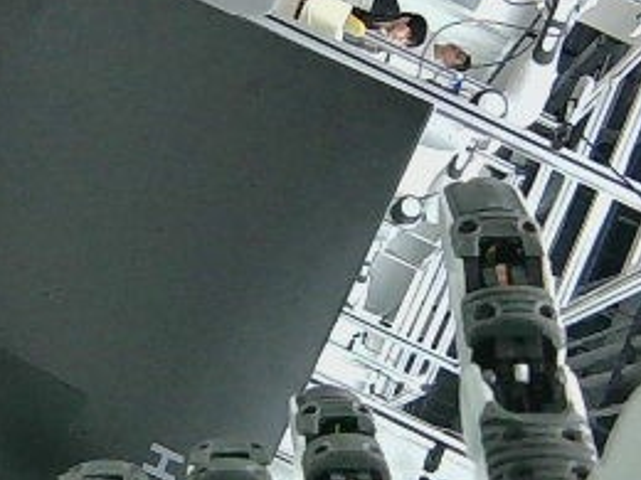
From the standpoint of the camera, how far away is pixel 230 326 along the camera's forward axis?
577 mm

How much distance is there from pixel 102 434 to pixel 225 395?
6.9 cm

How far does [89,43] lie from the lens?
22.91 inches

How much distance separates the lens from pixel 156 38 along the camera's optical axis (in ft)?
1.890

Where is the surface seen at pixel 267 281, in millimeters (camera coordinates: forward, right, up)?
(574, -27, -21)

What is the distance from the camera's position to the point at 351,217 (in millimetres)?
566

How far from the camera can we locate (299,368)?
1.884ft

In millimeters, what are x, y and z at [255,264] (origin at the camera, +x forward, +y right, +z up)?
(574, -33, -12)

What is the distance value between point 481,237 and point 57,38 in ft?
1.376

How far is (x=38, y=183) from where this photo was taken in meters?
0.589

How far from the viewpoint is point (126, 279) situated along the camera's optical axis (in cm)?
58.4

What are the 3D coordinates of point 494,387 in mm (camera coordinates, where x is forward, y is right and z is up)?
(199, 30, -25)

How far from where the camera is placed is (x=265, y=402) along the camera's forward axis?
1.894ft

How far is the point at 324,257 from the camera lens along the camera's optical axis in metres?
0.569
